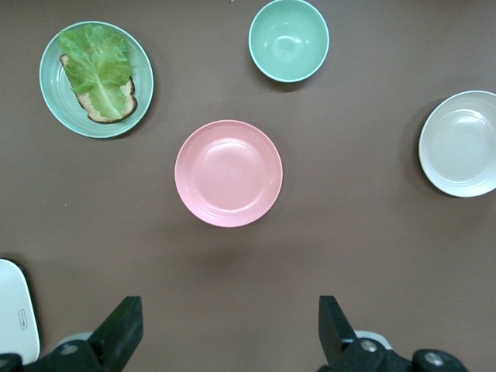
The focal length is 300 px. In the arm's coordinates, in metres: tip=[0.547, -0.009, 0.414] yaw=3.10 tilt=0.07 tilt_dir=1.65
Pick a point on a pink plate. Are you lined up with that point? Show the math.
Pink plate: pixel (228, 163)
Spot straight below the gripper: (243, 187)
Gap right in the image ~ -0.028 m
Gap up in the image ~ 0.048 m
Image right, in the arm's axes = (cos(yaw), sin(yaw)) = (cos(3.10), sin(3.10)) = (-0.999, 0.042)
Image up, in the arm's axes = (-sin(yaw), cos(yaw)) = (-0.042, -0.999)
Move = gap right * image right + gap up * image up = -0.028 * (-0.999, 0.042) + 0.048 * (-0.042, -0.999) = (0.026, -0.049) m
Goal = tip + move = (0.547, -0.009) + (0.026, -0.049) = (0.573, -0.058) m
Length of the move = sqrt(0.026**2 + (-0.049)**2) = 0.055 m
Lined up (within 0.02 m)? 0.055 >= 0.02, so no
